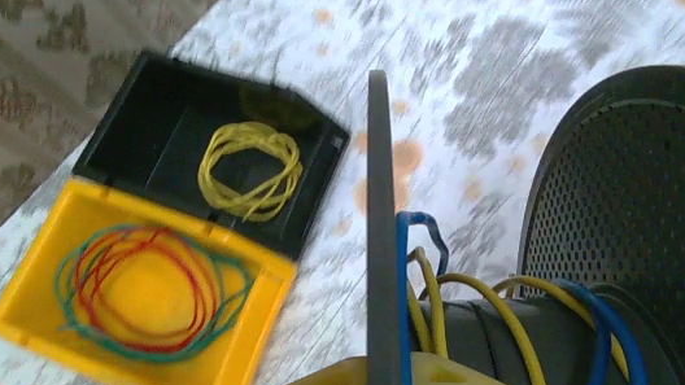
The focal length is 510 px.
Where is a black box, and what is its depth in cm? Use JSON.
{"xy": [127, 131], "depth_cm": 41.6}
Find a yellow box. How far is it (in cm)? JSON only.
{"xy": [24, 302], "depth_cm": 35.9}
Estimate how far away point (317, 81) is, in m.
0.49
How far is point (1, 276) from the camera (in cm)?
44.2
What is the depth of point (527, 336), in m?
0.11
